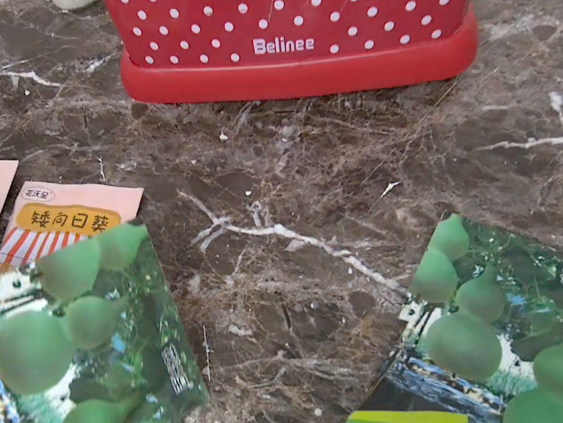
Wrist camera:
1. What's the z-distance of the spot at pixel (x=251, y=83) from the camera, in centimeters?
35.6 cm.
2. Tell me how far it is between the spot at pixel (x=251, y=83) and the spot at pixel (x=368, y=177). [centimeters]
11.2 cm.
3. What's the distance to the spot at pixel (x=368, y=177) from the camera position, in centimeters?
33.7 cm.
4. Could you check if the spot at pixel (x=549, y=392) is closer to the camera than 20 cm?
No.
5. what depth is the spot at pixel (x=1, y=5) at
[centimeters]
49.6 cm.
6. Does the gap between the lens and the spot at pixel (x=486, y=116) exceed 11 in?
Yes.
